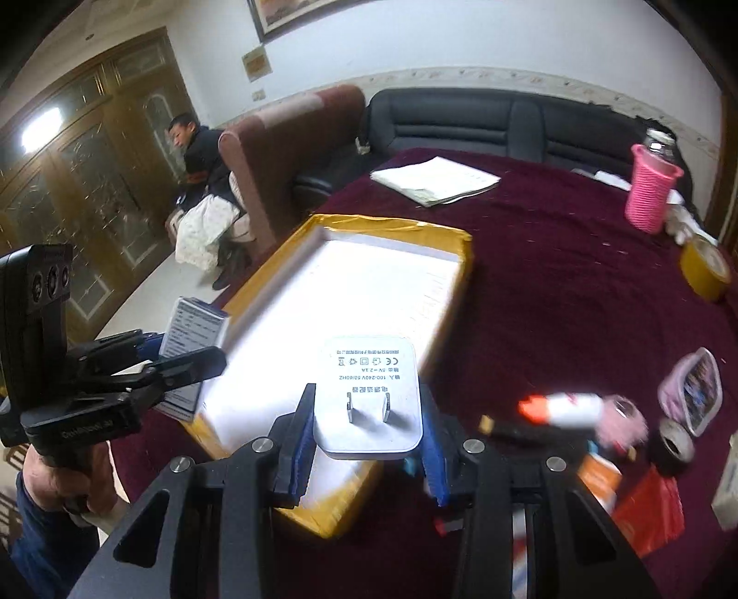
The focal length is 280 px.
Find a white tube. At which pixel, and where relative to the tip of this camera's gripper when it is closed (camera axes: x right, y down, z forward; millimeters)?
(562, 408), offset (150, 32, 41)

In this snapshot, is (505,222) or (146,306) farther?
(146,306)

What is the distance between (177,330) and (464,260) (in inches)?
9.97

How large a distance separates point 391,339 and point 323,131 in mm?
1606

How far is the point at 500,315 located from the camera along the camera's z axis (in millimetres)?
266

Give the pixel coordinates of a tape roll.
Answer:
(705,271)

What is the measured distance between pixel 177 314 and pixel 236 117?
2.979m

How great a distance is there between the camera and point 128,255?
2069 millimetres

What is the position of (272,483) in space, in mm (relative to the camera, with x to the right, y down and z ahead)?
(-26, 46, 67)

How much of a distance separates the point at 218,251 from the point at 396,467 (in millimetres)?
1789

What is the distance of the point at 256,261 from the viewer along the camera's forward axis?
413 mm

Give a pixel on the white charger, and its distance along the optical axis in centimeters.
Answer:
(369, 396), 10.3 centimeters

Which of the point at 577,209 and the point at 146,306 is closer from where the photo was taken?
the point at 577,209

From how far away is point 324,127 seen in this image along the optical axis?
1304mm

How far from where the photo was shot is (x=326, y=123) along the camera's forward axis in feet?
4.279

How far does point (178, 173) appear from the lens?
2.252 m

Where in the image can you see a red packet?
[655, 511]

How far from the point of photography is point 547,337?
0.236 metres

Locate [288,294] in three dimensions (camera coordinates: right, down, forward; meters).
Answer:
(-0.094, -0.029, 0.344)

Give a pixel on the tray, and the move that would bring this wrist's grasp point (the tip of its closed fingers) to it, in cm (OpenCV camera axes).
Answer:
[461,243], offset (10.2, -11.5, 15.2)

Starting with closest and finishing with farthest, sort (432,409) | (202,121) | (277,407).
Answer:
(432,409) < (277,407) < (202,121)

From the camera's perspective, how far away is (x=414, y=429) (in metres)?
0.096
